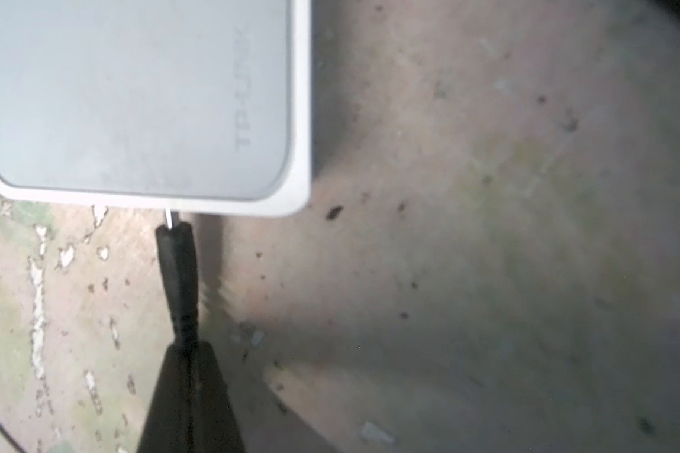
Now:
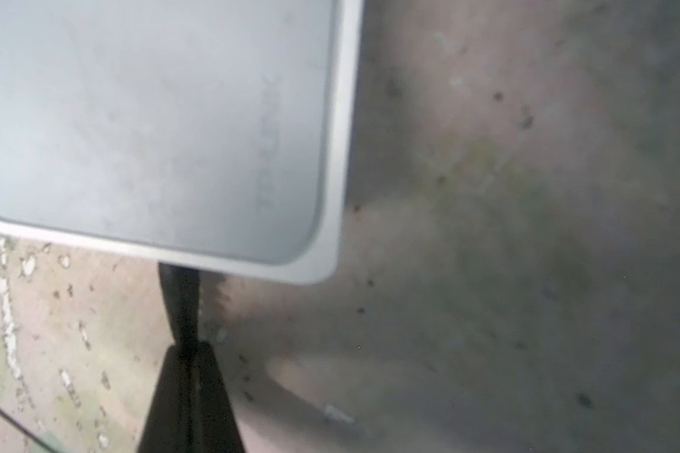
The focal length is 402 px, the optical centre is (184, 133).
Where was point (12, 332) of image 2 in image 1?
[41, 327]
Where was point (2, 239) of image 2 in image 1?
[42, 228]
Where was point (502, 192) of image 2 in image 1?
[548, 194]
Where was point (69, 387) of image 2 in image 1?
[92, 390]
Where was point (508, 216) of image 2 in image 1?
[556, 219]
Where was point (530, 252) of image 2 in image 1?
[580, 258]
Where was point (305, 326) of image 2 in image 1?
[345, 330]
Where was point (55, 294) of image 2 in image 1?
[89, 288]
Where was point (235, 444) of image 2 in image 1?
on the gripper
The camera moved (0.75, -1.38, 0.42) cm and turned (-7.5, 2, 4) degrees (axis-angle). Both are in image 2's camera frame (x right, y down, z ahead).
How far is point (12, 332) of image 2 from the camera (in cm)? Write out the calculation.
In image 1: (41, 327)
Lens distortion: small, but non-square pixels can throw off triangulation
Depth ≈ 11.3 cm
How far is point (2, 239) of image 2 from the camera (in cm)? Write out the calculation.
In image 1: (42, 228)
Lens distortion: small
Without the rotation = (42, 228) rotated by (7.5, -2, -4) degrees = (35, 185)
Parallax in y = 185 − 239 = -54 px
Pixels from centre = 185 − 133 = 52 px
Depth = (focal length × move down − pixels from centre × move ahead) / parallax = (402 × (-1.38) − 52 × 0.42) / (-54) = (-554.76 − 21.84) / (-54) = -576.6 / (-54) = 10.7 cm
